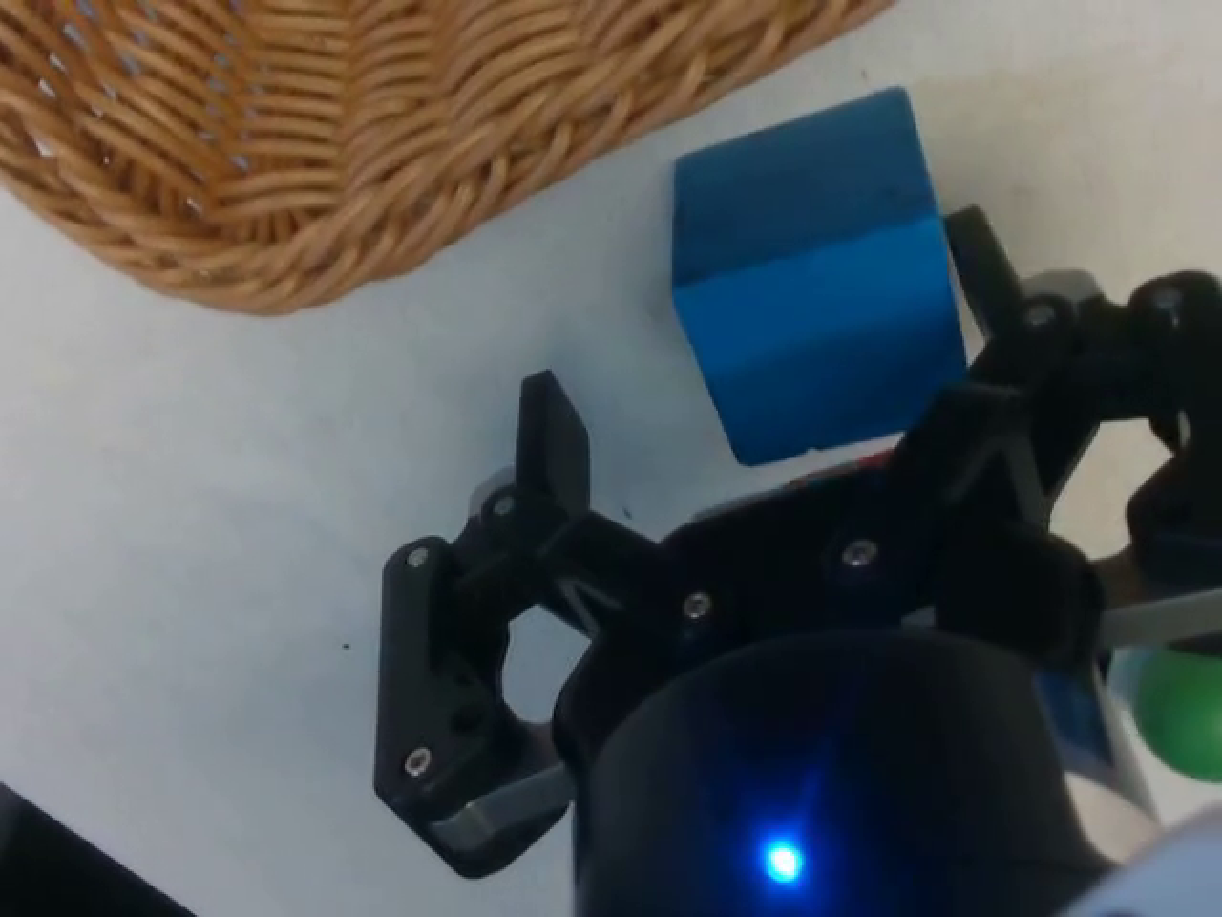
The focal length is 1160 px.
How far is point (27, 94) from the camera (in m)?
0.183
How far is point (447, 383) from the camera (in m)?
0.299
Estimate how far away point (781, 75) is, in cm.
23.9
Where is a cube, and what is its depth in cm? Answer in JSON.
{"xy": [820, 274], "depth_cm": 21.1}
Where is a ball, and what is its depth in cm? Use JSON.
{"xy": [1175, 705], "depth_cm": 32.9}
